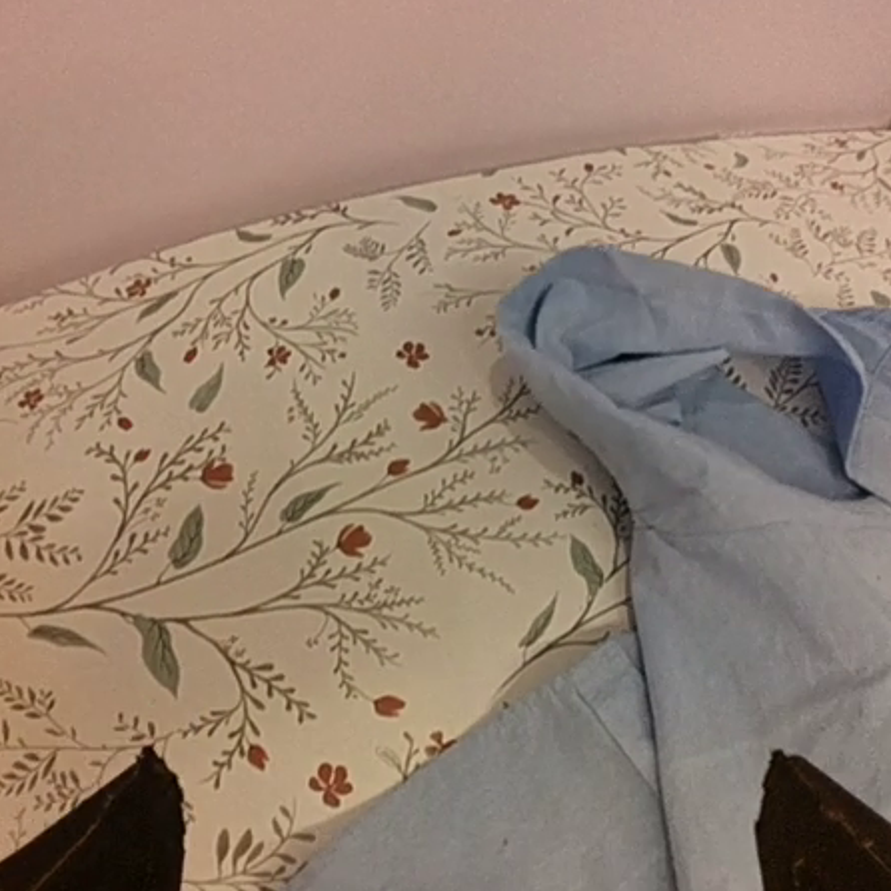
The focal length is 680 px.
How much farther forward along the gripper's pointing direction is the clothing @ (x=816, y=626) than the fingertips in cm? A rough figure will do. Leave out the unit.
14
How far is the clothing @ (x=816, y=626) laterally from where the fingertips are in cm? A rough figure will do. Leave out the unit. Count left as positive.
-14
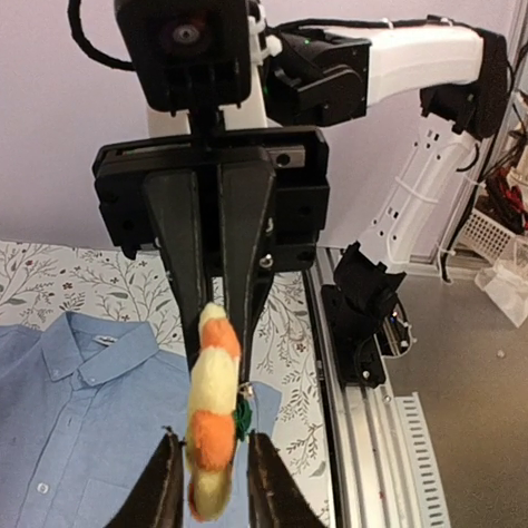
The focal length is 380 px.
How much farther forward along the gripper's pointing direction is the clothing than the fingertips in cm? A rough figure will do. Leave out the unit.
19
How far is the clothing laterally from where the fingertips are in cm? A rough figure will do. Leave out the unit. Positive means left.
22
